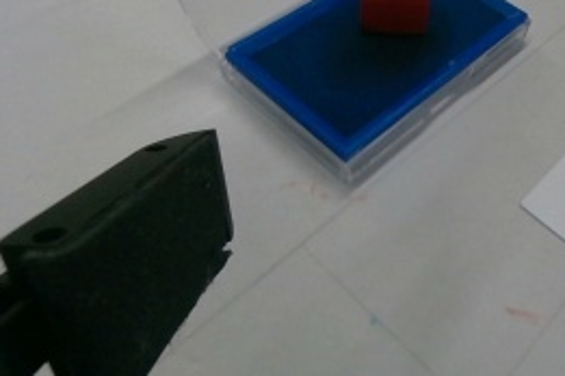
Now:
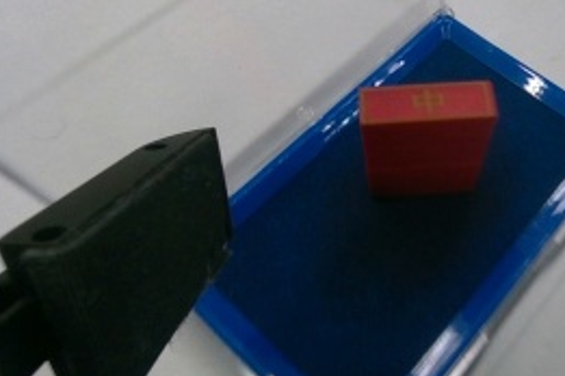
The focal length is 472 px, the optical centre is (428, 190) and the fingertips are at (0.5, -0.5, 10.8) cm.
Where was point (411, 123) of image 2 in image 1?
out of view
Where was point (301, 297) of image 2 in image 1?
[314, 76]
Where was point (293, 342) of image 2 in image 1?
[307, 95]
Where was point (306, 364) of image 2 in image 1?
[314, 105]
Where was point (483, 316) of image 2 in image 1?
[425, 93]
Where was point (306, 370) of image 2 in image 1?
[314, 108]
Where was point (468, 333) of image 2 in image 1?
[415, 100]
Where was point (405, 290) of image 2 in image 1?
[378, 78]
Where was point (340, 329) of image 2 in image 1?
[336, 92]
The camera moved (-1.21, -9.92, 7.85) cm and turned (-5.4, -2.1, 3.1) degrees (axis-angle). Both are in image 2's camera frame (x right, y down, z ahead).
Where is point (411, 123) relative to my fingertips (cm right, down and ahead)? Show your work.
In image 1: out of view, so can't triangulate
Estimated depth ≈ 11.1 cm
Right of the camera = (x - centre x) * depth / focal length = (411 - 428) * 11.1 / 472 = -0.4 cm
Down from the camera = (y - centre y) * depth / focal length = (123 - 190) * 11.1 / 472 = -1.6 cm
Offset = (right, down, depth) - fingertips = (-0.4, -1.6, 11.1) - (0.5, -0.5, 10.8) = (-0.9, -1.1, 0.3) cm
Between the fingers? maybe
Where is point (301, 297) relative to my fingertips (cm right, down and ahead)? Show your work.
In image 1: (314, 76)
Lens distortion: small
Corrected for the turn = (314, 76) rotated by (5.4, 2.1, -3.1) degrees = (322, 35)
Disparity in y = 35 - 297 = -262 px
Pixels from centre = 35 - 190 = -155 px
Depth = (focal length * move down - pixels from centre * move ahead) / disparity = (472 * (-9.92) - (-155) * 7.85) / (-262) = (-4682.24 - (-1216.75)) / (-262) = -3465.49 / (-262) = 13.2 cm
Right of the camera = (x - centre x) * depth / focal length = (301 - 428) * 13.2 / 472 = -3.6 cm
Down from the camera = (y - centre y) * depth / focal length = (297 - 190) * 13.2 / 472 = 3.0 cm
Offset = (right, down, depth) - fingertips = (-3.6, 3.0, 13.2) - (0.5, -0.5, 10.8) = (-4.1, 3.5, 2.4) cm
Between the fingers? no
